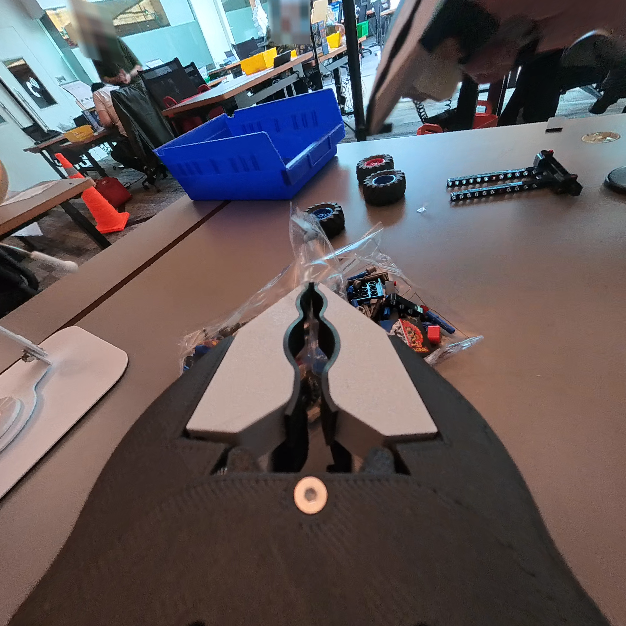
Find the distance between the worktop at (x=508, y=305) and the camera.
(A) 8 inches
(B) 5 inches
A
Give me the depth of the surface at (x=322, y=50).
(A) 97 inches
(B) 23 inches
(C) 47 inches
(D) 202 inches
A
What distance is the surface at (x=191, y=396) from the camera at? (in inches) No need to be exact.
3 inches
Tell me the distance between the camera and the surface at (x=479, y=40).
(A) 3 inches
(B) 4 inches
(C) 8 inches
C
